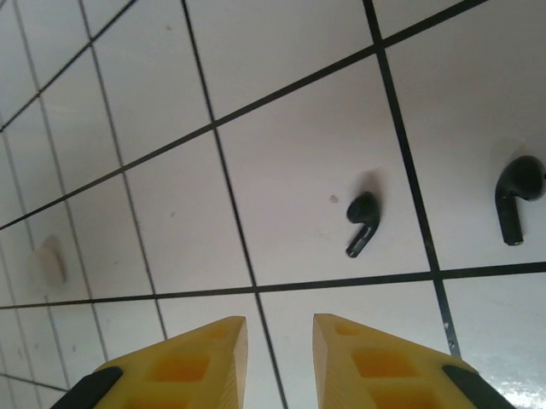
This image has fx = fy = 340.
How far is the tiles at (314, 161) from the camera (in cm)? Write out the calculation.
Physical span ≈ 9.5 cm
Opposite edges: (296, 91), (344, 278)
Span in pixels = √((344 - 296)² + (278 - 91)²) = 193 px
Distance from the camera = focal length · physical span / span in pixels = 340 · 9.5 / 193 = 16.7 cm
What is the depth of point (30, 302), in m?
0.397
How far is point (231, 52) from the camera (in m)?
0.184
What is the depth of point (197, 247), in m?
0.222
